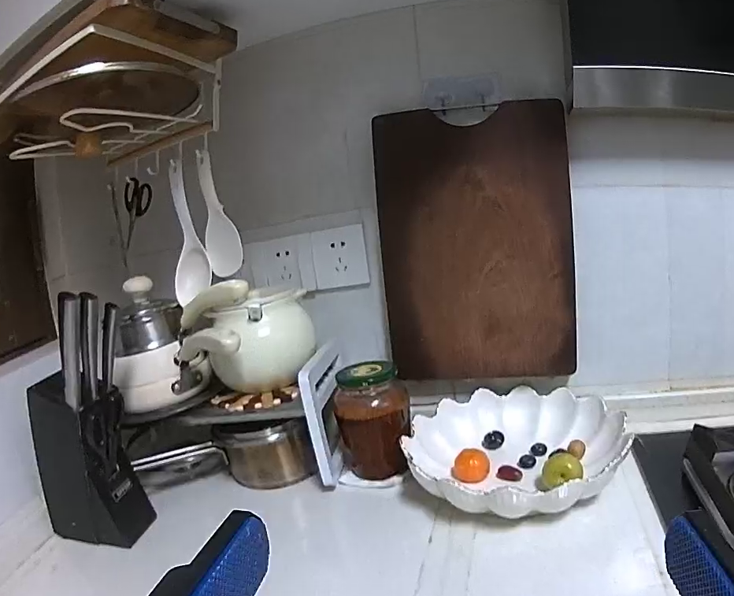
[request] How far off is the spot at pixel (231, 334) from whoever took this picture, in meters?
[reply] 0.581 meters
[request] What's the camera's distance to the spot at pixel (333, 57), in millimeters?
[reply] 692 millimeters
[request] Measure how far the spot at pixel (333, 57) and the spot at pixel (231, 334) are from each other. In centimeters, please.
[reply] 44.1 centimeters
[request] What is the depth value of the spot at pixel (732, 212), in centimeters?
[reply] 55.6 centimeters
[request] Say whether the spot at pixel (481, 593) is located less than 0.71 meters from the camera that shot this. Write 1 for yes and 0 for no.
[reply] 1
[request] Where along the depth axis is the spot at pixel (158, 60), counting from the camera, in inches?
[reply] 21.2 inches
